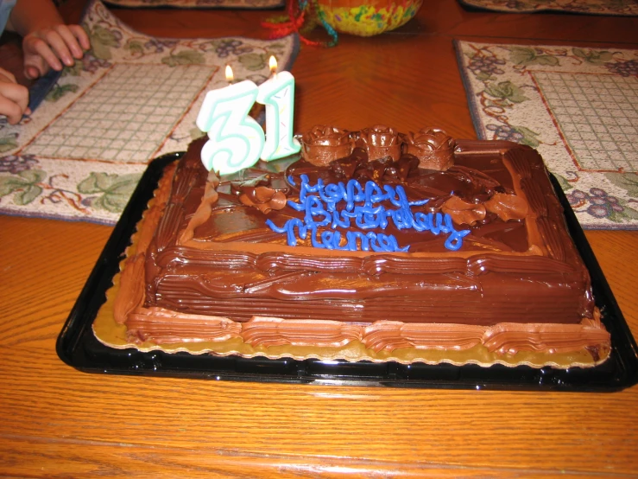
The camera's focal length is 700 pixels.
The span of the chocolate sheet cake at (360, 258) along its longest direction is 31.0 centimetres.
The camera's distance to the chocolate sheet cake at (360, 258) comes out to 47.5 centimetres.
